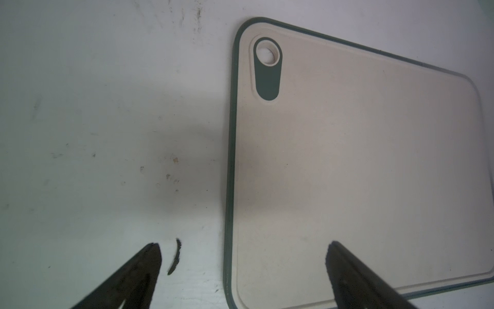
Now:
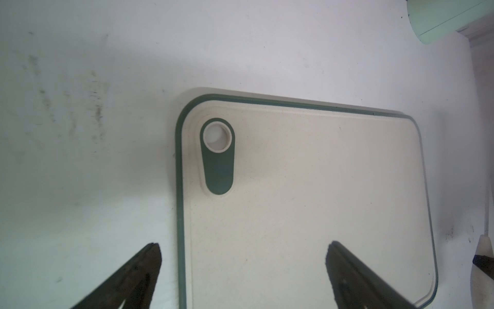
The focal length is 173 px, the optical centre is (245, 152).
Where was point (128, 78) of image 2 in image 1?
out of view
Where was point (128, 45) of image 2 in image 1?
out of view
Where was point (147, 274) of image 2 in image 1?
on the gripper
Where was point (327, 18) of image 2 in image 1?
out of view
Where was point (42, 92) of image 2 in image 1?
out of view
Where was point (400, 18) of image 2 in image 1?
out of view
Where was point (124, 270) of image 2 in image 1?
on the gripper
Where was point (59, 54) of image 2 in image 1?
out of view
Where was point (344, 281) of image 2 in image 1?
on the gripper
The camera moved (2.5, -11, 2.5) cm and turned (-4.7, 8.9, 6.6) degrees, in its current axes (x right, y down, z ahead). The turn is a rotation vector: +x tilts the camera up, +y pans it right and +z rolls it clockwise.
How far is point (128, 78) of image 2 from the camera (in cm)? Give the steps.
Same point in image 1: out of view, so can't triangulate
Estimated depth ~ 13.8 cm
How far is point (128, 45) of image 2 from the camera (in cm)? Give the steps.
Same point in image 1: out of view, so can't triangulate
Estimated depth ~ 14.0 cm
